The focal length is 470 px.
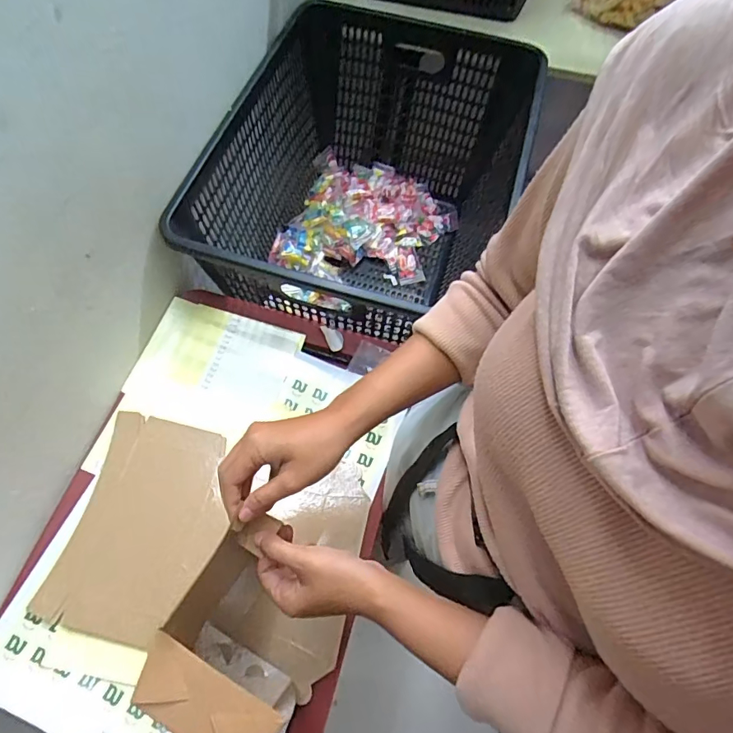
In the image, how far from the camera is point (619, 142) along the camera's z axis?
0.731ft

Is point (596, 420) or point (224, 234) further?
point (224, 234)

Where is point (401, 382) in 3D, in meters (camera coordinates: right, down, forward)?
(0.028, 0.013, 0.391)

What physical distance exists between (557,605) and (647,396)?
180 mm

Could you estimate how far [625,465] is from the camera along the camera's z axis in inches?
7.77

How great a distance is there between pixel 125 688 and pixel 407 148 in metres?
1.052

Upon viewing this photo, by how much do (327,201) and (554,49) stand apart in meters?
0.531

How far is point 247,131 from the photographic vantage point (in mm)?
725

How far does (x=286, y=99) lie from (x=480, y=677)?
894 millimetres

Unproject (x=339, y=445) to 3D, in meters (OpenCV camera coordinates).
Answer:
(-0.022, 0.063, 0.373)

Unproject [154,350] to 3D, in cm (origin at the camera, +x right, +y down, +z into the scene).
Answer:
(-29.8, -2.2, 64.1)

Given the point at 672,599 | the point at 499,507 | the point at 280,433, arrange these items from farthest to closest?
the point at 280,433, the point at 499,507, the point at 672,599

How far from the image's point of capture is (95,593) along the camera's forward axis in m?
0.521

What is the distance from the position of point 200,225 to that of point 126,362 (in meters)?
0.220

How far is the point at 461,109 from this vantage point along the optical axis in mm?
943

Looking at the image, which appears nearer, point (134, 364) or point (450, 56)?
point (134, 364)

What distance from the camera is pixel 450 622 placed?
334 millimetres

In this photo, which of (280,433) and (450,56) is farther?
(450,56)

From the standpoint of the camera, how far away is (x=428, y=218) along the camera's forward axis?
1.041 metres

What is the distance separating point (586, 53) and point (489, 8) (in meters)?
0.219

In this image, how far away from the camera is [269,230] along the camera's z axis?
89.8 cm

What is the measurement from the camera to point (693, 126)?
20.5cm

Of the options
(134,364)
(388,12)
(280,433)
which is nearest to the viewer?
(280,433)
